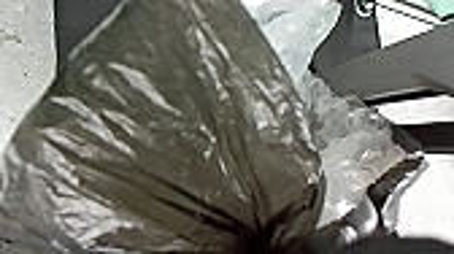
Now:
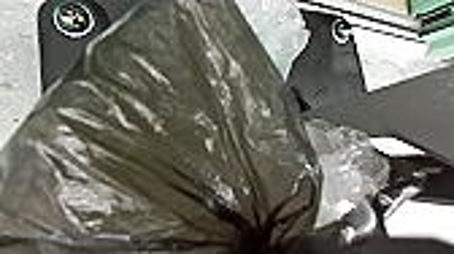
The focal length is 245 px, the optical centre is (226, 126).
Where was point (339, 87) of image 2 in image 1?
[354, 64]
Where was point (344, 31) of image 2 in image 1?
[367, 3]
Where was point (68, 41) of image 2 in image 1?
out of view
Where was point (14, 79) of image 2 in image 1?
[25, 33]
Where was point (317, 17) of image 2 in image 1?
out of view
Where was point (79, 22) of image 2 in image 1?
out of view
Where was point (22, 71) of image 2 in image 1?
[33, 25]
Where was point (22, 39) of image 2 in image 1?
out of view
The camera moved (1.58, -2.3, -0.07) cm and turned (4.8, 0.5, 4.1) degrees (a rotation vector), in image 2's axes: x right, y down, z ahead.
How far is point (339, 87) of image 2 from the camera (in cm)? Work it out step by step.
Same point in image 1: (354, 64)
Lens distortion: small
Without the rotation = (354, 64) rotated by (-4.8, -0.5, -4.1) degrees = (345, 77)
Shift in y = 77 - 87 = -10 px
Pixels from centre = 77 - 126 = -49 px
Depth = (focal length * move down - pixels from centre * move ahead) / shift = (245 * (-2.3) - (-49) * (-0.07)) / (-10) = (-563.5 - 3.43) / (-10) = -566.93 / (-10) = 56.7 cm
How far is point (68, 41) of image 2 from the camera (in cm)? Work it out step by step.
Same point in image 1: out of view, so can't triangulate
Depth by eye ≈ 36.7 cm
